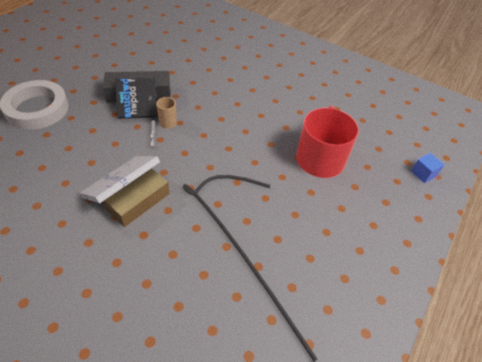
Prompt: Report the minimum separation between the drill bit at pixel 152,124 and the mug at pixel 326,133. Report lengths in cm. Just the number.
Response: 25.1

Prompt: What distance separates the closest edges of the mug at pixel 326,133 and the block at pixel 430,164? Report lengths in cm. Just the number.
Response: 11.7

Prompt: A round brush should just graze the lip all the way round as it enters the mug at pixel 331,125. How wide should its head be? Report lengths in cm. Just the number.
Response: 8.6

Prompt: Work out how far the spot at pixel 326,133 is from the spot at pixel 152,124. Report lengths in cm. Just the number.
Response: 31.8

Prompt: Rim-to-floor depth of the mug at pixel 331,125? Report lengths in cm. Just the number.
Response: 7.4

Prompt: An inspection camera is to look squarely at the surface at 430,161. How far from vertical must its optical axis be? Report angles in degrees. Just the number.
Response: 0

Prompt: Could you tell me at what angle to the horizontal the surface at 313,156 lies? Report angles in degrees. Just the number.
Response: 90

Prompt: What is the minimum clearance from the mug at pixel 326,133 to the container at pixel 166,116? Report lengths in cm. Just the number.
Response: 22.9

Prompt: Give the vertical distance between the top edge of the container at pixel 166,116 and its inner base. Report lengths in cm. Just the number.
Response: 3.9

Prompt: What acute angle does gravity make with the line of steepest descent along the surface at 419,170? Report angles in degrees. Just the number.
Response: 0

